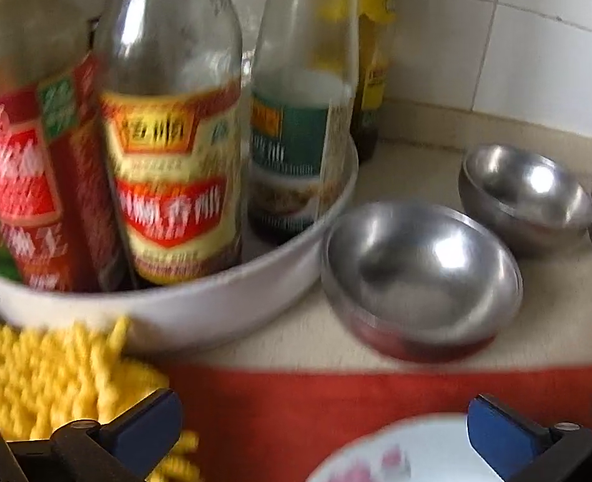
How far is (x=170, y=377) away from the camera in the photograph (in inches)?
9.60

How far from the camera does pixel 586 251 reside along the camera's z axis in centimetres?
35.8

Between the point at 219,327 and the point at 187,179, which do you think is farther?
the point at 219,327

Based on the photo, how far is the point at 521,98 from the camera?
445 millimetres

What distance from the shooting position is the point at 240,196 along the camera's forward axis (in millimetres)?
238

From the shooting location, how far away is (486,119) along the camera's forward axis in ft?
1.489

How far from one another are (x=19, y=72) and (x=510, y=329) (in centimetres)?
31.0

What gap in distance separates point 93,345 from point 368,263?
0.525 ft

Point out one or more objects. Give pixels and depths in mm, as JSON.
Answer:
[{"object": "white round tray", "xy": [217, 298], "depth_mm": 234}, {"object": "red cloth", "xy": [330, 412], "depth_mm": 234}, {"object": "yellow chenille mitt", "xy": [5, 406], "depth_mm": 201}]

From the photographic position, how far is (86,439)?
0.287ft

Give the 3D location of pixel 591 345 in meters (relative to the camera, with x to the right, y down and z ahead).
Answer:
(0.207, 0.070, 0.277)

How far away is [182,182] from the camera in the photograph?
199 mm

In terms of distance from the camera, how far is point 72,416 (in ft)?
0.630

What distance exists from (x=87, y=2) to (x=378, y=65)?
304 millimetres

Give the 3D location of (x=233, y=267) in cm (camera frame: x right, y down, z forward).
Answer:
(-3.4, 1.4, 25.7)

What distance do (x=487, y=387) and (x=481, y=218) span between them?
13.1 centimetres

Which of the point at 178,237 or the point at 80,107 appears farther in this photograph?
the point at 178,237

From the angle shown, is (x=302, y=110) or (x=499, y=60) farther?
(x=499, y=60)
